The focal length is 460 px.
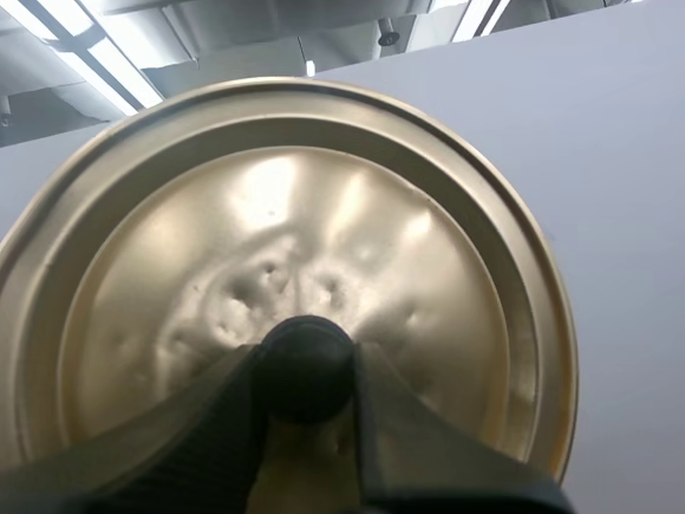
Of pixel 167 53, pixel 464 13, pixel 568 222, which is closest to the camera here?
pixel 568 222

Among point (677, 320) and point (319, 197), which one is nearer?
point (319, 197)

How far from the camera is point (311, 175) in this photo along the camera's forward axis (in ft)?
0.516

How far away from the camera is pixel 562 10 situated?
9.148 feet

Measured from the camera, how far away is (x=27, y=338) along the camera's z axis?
0.133 metres

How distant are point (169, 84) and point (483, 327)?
9.763 ft

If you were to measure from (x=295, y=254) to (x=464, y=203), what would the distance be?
2.35 inches

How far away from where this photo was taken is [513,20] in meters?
2.789

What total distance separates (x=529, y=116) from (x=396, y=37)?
255.0 centimetres

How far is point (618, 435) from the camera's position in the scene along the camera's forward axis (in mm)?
403

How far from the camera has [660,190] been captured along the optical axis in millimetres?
401

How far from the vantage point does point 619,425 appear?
403 mm

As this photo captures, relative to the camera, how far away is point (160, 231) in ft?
0.492

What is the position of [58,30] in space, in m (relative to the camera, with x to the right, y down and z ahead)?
(-1.210, -0.968, 1.966)

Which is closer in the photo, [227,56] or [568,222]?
[568,222]

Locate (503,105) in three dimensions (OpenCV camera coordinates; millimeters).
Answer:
(143, -134, 398)

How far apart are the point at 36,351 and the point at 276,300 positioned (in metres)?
0.070

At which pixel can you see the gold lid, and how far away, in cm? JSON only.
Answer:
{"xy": [269, 287], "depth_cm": 14.9}
